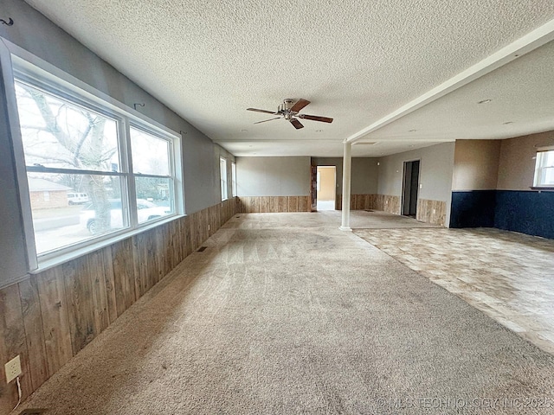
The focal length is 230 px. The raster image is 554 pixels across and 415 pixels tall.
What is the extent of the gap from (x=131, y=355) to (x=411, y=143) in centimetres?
769

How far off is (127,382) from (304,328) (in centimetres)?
135

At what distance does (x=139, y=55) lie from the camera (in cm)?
208

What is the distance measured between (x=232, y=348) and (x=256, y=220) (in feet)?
21.3

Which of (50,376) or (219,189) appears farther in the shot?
(219,189)

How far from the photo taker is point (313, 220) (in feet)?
26.6

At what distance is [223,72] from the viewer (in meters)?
2.42

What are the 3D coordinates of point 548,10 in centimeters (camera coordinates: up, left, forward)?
(135, -186, 157)

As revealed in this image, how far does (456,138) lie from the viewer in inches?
245

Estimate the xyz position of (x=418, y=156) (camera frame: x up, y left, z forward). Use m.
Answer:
(1.74, -4.85, 7.88)

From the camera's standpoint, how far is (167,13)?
157cm

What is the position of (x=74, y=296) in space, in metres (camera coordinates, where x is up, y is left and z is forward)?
(-0.68, 1.55, 1.76)

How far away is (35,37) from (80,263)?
63.0 inches

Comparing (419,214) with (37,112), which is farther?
(419,214)

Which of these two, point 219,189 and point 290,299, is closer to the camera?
point 290,299

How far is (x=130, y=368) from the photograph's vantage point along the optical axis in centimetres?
162

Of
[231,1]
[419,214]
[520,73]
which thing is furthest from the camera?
[419,214]

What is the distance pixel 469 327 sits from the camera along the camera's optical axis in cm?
206

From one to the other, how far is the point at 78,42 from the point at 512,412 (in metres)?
3.90

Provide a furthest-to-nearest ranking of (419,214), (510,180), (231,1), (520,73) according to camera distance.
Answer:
(419,214) → (510,180) → (520,73) → (231,1)

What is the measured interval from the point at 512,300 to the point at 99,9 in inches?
179

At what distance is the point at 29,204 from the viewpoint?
1.46 m

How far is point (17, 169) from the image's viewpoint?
1371 millimetres
